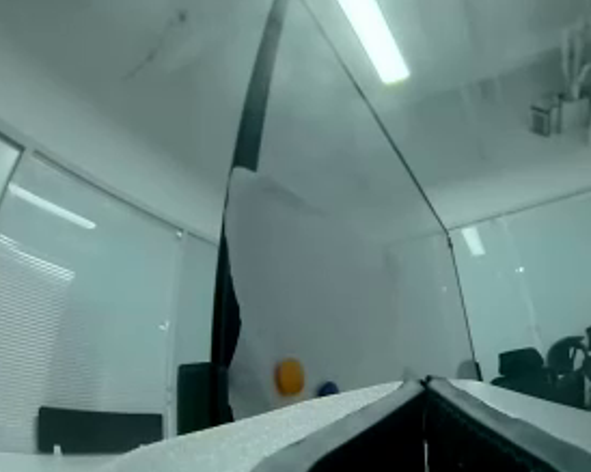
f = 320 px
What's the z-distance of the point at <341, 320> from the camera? 34 centimeters
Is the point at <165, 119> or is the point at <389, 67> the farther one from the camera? The point at <165, 119>
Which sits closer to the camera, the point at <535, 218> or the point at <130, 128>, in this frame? The point at <535, 218>
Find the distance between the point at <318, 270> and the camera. 33 centimeters
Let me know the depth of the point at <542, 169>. 234 centimeters
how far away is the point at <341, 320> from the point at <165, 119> 329 centimeters
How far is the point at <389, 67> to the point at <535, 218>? 180 centimeters
